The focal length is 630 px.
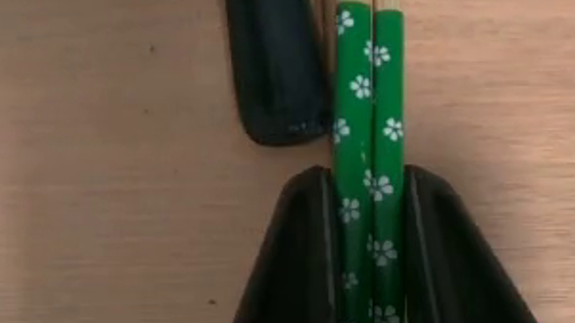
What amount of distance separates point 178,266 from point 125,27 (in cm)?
7.0

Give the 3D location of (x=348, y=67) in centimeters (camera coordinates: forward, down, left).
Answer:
(14.2, -2.1, -1.4)

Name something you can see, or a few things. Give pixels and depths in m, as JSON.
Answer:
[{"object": "black handle", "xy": [262, 12], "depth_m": 0.167}]

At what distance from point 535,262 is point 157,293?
10.5 cm

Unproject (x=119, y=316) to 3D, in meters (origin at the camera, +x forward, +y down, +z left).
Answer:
(0.166, 0.041, 0.045)

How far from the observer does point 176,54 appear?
182 millimetres

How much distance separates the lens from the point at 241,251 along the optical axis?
0.557 ft

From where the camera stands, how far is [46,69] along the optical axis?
0.179 m

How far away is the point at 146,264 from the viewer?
169 mm

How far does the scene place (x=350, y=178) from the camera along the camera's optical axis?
0.135 m

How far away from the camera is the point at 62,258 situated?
168 millimetres

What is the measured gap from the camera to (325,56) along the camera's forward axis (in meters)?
0.171

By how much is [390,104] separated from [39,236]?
9.9cm

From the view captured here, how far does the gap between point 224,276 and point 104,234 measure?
0.034 meters

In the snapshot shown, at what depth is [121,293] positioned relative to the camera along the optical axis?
0.549ft
